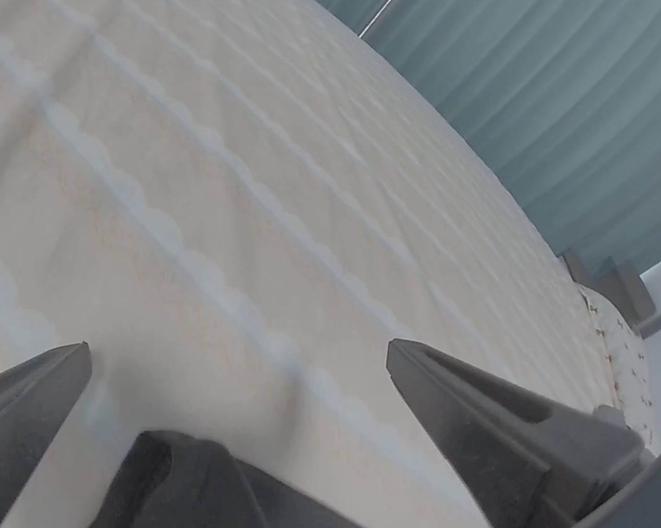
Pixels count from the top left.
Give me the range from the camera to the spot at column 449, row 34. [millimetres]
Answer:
1030
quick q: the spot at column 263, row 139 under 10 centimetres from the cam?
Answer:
no
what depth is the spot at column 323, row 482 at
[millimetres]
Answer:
147
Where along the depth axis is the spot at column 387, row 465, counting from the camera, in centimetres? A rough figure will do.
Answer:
18
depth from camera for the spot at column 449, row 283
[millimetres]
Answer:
335
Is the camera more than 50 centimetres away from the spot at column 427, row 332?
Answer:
no
